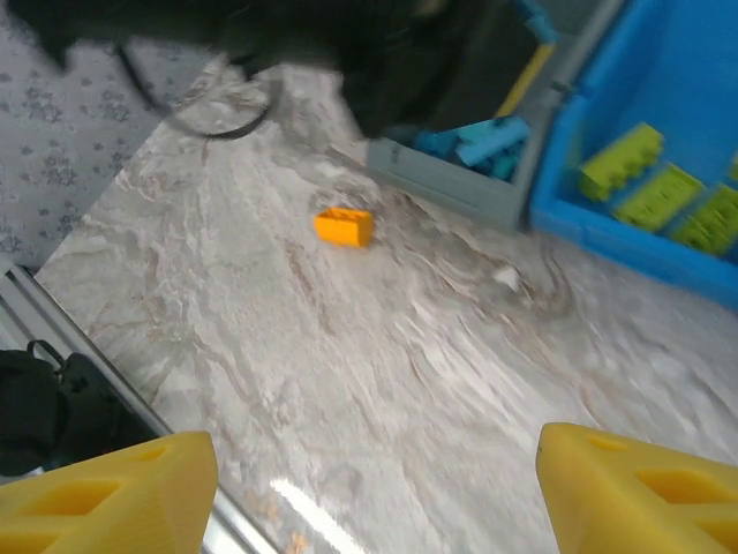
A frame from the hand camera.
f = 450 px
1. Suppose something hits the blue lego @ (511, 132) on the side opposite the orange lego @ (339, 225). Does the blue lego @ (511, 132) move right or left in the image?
left
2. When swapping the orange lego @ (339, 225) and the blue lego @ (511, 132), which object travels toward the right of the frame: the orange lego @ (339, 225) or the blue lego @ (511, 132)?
the orange lego
